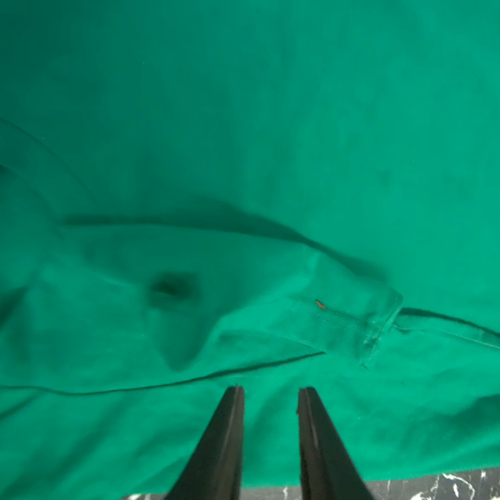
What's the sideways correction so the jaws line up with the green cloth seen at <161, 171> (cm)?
The off-center distance of the green cloth seen at <161, 171> from the gripper centerline is 5.7 cm to the left.

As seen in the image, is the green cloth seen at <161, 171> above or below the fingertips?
The green cloth seen at <161, 171> appears above the fingertips in the image.

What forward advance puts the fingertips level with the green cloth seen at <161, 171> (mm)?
The remaining forward travel before the fingers are even with the green cloth seen at <161, 171> is 80 mm.

